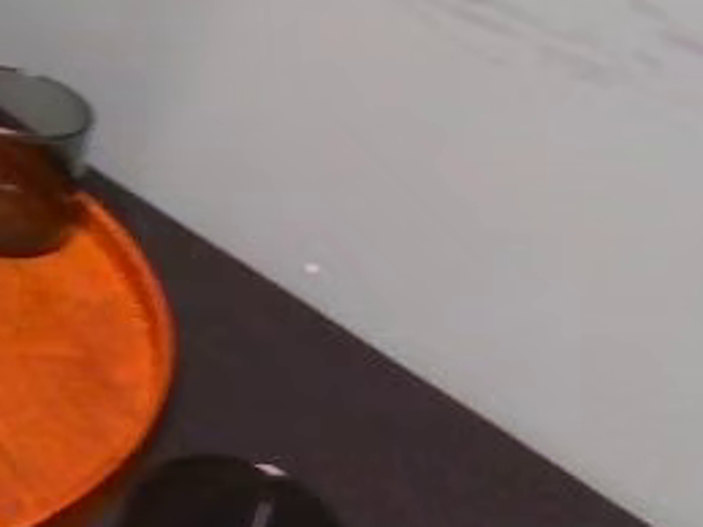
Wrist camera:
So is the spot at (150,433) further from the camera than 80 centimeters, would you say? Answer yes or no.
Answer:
no
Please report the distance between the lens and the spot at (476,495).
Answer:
approx. 44.1 centimeters
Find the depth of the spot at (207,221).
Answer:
approx. 56.8 centimeters
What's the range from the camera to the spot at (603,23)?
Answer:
approx. 44.2 centimeters
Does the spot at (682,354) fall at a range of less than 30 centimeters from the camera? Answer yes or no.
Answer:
no
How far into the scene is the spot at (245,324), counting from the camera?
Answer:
approx. 50.0 centimeters
